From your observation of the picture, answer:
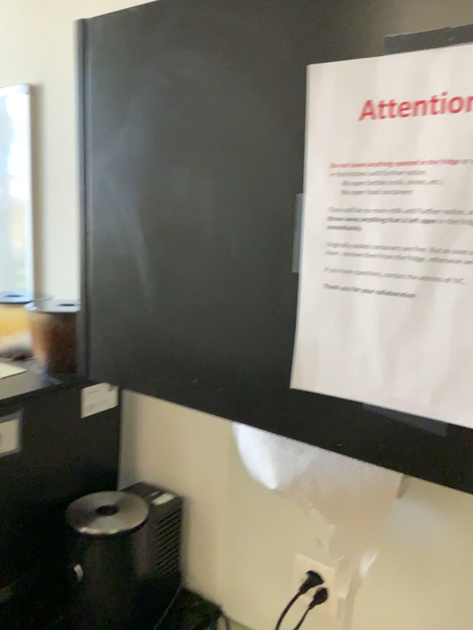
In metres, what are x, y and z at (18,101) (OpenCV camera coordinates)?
(-0.51, -0.49, 1.35)

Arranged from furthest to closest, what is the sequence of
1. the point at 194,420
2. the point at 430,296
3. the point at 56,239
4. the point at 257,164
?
the point at 56,239
the point at 194,420
the point at 257,164
the point at 430,296

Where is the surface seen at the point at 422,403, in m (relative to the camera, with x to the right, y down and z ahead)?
(0.16, 0.08, 0.50)

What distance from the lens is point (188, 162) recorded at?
62 cm

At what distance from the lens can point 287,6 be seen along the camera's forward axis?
530 millimetres

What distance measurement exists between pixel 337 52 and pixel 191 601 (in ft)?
3.27

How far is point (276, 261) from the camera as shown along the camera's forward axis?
577 millimetres

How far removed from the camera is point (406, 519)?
0.89 m

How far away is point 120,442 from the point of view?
1.22 meters

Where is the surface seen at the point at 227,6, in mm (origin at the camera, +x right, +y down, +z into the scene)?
(-9, -300, 564)

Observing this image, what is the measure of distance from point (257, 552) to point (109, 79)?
853 millimetres

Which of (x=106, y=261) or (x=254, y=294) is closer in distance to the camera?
(x=254, y=294)

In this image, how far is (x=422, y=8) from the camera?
461 mm

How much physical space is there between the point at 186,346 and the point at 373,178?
0.93 feet

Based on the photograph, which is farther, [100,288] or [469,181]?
[100,288]

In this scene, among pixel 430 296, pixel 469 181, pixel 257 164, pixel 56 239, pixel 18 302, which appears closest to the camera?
pixel 469 181

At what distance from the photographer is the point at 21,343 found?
3.88 ft

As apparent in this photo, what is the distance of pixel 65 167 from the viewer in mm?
1279

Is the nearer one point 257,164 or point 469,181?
point 469,181

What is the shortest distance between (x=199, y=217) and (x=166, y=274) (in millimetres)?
89

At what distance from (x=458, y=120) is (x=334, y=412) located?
28 cm

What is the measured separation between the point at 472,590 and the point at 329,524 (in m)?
0.22

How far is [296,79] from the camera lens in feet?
1.76
